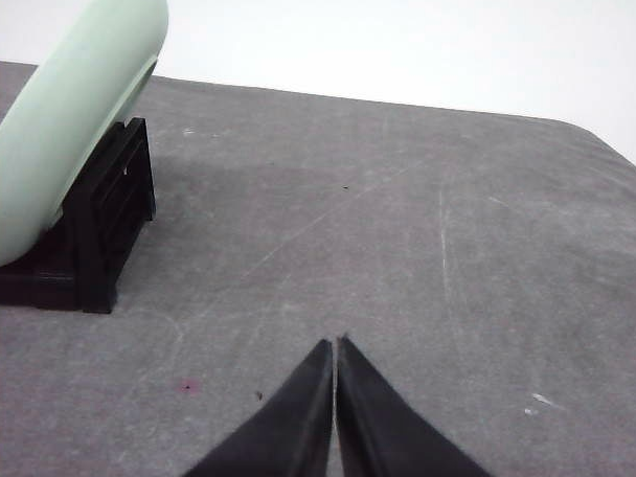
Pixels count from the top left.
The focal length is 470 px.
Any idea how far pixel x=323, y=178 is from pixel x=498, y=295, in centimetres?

20.5 centimetres

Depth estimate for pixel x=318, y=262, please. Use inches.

13.7 inches

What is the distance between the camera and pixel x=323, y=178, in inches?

18.3 inches

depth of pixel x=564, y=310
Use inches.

13.0 inches

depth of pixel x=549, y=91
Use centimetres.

66.1 centimetres

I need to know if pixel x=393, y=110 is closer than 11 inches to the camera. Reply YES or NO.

NO

